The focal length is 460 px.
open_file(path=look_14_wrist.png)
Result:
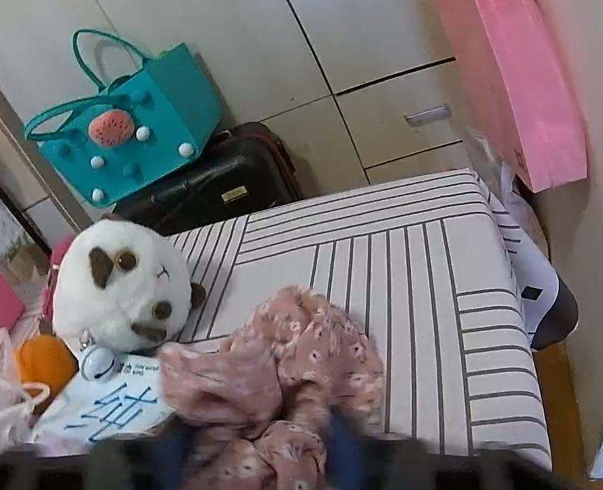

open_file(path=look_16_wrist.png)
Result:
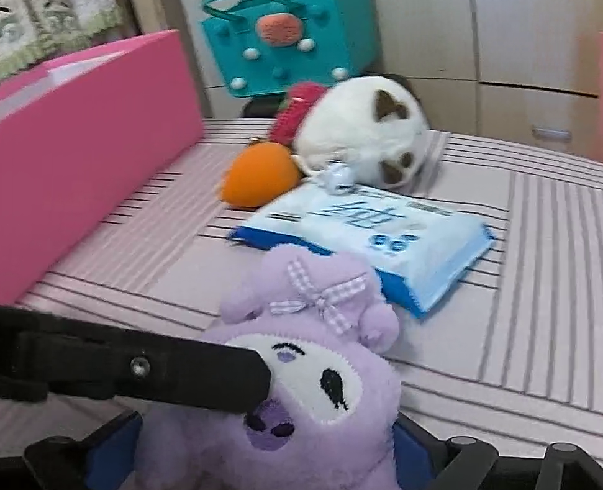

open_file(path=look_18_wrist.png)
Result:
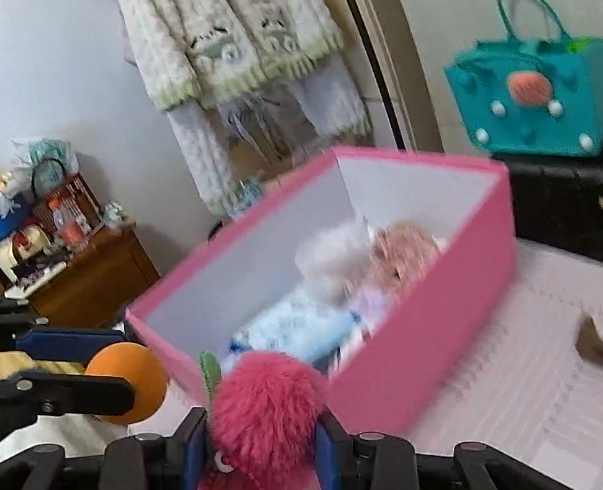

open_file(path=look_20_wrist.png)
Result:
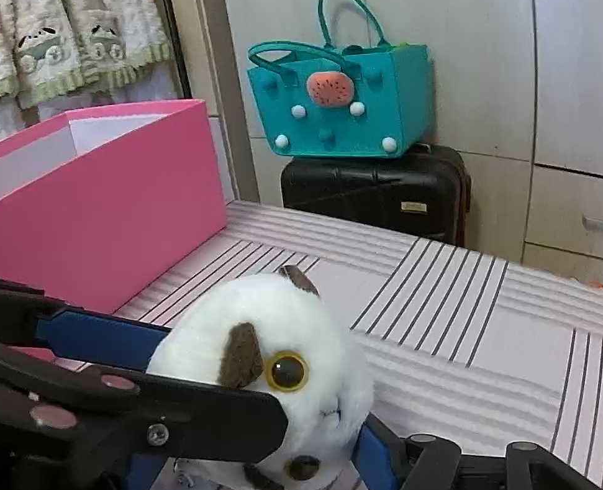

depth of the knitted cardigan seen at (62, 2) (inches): 39.1
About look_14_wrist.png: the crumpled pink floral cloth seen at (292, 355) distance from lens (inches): 5.7
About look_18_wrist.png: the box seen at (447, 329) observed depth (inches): 12.8
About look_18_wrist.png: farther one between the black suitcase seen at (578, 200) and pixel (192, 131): pixel (192, 131)
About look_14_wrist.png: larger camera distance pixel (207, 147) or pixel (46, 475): pixel (207, 147)
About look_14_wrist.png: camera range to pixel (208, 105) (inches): 35.2
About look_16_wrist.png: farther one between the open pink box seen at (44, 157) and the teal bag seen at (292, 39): teal bag
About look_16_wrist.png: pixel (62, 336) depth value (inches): 3.2
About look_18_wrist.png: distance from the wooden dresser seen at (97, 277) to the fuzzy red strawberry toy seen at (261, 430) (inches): 52.2
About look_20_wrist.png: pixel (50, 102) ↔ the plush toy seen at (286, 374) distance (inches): 51.4
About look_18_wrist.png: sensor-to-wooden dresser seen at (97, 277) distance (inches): 51.2
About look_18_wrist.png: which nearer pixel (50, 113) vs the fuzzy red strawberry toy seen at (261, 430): fuzzy red strawberry toy seen at (261, 430)
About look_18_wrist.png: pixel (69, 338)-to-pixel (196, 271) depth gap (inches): 7.5
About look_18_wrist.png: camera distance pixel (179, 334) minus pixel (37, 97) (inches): -38.4
